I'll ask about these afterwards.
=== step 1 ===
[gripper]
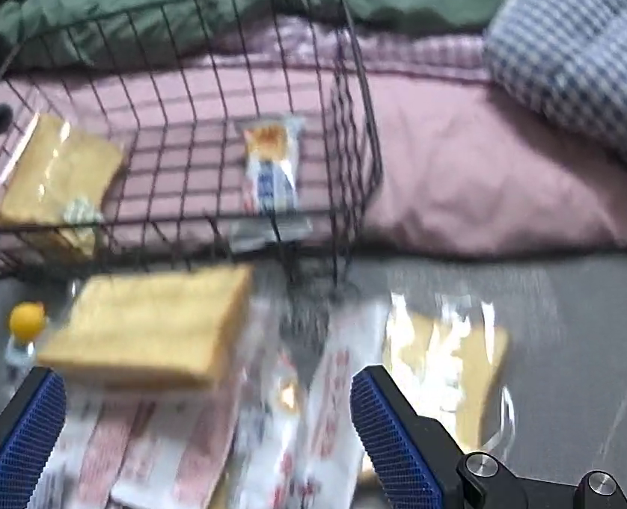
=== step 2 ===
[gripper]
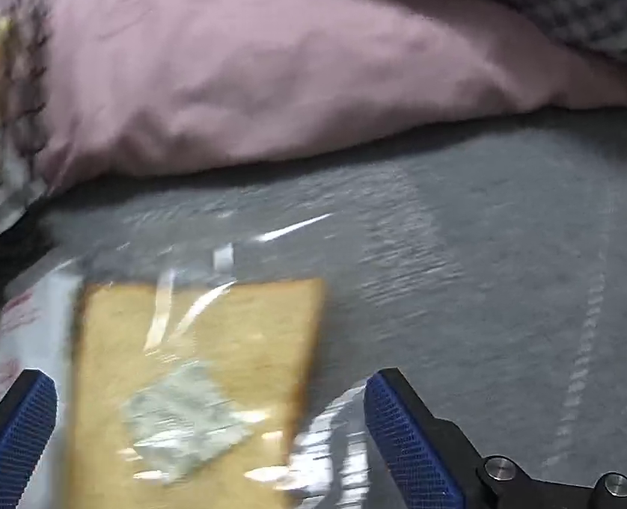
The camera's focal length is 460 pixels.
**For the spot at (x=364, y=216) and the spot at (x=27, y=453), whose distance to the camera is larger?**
Probably the spot at (x=364, y=216).

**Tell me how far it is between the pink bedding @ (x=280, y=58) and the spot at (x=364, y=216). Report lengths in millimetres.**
The distance is about 79 mm.

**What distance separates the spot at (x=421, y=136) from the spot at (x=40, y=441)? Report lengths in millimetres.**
200 mm or so.

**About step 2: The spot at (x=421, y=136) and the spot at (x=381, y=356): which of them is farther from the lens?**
The spot at (x=421, y=136) is further away.

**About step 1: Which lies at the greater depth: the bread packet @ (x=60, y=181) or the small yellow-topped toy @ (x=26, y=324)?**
The bread packet.

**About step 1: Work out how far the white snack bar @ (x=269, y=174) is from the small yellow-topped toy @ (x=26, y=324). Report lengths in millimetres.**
~202 mm

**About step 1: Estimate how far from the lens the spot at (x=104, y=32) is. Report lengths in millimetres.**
About 508 mm.

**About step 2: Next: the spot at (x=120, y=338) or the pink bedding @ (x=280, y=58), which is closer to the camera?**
That's the spot at (x=120, y=338).

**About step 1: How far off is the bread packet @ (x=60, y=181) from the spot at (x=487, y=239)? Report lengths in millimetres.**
Somewhere around 325 mm.

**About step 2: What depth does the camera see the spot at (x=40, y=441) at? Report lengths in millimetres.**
Estimated at 91 mm.

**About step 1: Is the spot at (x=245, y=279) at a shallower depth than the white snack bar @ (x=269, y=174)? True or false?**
true

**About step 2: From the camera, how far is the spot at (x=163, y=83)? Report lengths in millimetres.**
About 186 mm.

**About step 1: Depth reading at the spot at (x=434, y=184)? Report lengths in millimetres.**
It's roughly 334 mm from the lens.

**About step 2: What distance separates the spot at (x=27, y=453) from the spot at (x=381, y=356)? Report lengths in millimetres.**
Roughly 117 mm.

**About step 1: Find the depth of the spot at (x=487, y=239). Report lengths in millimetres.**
Maybe 324 mm.

